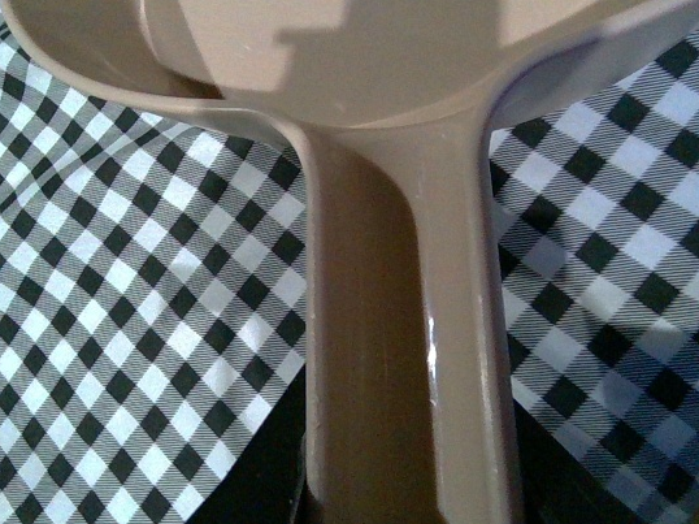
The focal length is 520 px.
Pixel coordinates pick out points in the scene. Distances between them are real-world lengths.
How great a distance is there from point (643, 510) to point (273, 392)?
0.119 meters

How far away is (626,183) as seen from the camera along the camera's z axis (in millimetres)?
159

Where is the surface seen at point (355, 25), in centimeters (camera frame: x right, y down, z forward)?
(0.2, -7.3, 16.0)

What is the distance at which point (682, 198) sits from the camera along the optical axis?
154 mm

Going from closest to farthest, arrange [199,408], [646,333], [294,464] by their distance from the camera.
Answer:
1. [294,464]
2. [646,333]
3. [199,408]

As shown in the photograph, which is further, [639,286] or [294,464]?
[639,286]

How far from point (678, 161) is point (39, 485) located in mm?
259

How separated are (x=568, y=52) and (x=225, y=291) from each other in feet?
0.485

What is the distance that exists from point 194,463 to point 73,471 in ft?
0.180

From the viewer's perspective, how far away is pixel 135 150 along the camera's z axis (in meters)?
0.213

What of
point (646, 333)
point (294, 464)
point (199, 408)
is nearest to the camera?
point (294, 464)

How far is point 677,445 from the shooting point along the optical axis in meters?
0.148

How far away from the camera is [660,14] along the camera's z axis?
7.3 cm

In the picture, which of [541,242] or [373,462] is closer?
[373,462]

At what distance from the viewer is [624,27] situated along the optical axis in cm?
7.3

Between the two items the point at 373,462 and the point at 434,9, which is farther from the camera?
the point at 434,9

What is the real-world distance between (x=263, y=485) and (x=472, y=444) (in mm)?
29

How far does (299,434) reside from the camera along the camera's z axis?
0.254ft

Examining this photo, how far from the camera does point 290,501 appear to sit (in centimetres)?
6.7

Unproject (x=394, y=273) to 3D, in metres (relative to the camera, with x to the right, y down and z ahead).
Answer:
(0.008, 0.002, 0.091)

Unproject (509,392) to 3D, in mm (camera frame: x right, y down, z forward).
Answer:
(21, 17, 70)

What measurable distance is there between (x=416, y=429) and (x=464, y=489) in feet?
0.040

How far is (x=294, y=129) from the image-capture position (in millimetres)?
82
